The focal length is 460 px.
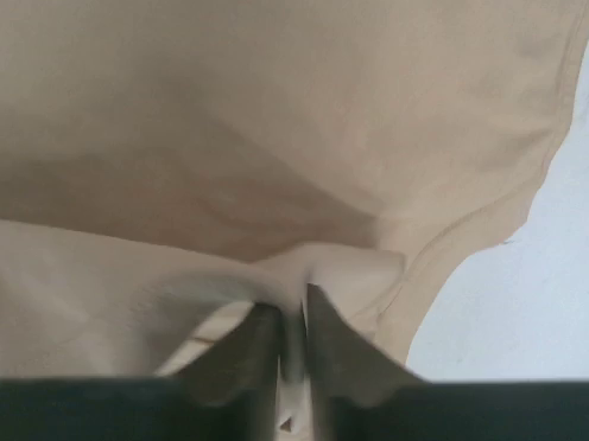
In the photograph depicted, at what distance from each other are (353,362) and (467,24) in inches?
7.37

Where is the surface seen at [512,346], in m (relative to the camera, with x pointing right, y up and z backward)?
(0.152, -0.088, -0.317)

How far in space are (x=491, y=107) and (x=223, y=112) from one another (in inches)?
5.26

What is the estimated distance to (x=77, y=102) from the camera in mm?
195

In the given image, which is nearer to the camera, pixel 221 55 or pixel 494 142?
pixel 221 55

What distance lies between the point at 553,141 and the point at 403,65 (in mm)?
99

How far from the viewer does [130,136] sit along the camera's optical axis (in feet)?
0.669

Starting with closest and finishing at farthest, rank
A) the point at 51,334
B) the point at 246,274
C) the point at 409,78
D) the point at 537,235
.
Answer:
the point at 246,274 < the point at 51,334 < the point at 409,78 < the point at 537,235

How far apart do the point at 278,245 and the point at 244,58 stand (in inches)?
3.60

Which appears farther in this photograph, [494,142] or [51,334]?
[494,142]

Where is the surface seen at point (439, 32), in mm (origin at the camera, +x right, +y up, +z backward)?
(66, 86, -214)

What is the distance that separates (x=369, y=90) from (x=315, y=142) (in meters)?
0.036

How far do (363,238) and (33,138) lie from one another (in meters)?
0.163

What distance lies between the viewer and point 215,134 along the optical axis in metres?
0.214

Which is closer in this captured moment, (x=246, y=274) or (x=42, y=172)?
(x=246, y=274)

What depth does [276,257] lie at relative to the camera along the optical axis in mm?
231

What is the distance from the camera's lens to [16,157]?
0.195 m

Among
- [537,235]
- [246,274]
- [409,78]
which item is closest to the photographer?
[246,274]

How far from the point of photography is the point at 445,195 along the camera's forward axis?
9.81 inches

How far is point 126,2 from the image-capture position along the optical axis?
0.189m

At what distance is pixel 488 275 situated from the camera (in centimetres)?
28.3

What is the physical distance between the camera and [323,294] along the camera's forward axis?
0.131 metres

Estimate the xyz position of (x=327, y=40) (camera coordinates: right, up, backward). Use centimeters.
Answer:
(1.4, 7.9, -20.8)
